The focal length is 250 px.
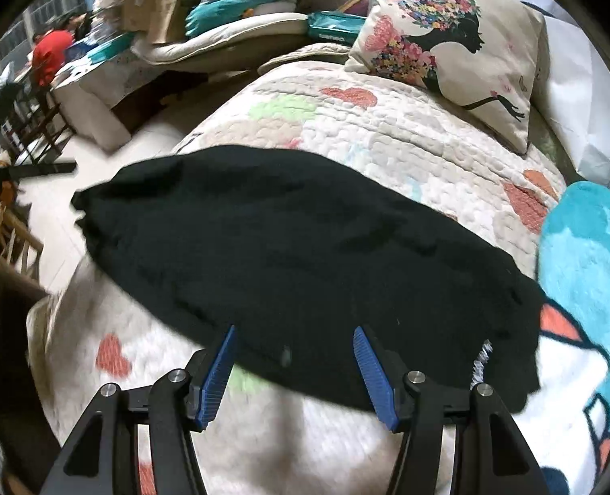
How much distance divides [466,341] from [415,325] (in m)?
0.04

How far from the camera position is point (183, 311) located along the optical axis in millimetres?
168

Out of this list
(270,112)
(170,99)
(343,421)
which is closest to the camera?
(343,421)

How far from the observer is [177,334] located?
0.16 m

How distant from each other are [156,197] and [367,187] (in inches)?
8.30

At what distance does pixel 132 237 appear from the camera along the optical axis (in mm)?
200

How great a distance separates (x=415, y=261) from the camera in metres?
0.19

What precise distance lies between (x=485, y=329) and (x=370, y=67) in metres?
0.47

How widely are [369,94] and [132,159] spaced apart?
939mm

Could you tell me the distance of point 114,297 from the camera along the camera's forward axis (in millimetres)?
168

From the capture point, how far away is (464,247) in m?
0.19

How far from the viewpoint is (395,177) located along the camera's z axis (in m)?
0.25

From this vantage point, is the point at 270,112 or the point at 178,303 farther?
the point at 270,112

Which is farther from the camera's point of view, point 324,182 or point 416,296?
point 324,182

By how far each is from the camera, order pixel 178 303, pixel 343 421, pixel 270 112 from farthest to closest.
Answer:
pixel 270 112
pixel 178 303
pixel 343 421

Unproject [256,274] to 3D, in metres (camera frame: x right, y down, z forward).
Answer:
(-0.037, 0.021, 0.185)

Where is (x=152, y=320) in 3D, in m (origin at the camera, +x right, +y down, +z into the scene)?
(-0.120, 0.056, 0.162)

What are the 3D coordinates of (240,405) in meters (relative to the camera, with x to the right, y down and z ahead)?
(-0.043, 0.105, 0.137)

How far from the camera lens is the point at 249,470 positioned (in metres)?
0.11

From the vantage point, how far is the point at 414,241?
19.8 cm

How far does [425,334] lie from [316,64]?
51.6 cm

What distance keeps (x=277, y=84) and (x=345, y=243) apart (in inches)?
12.80

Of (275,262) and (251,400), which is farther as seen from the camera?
(275,262)
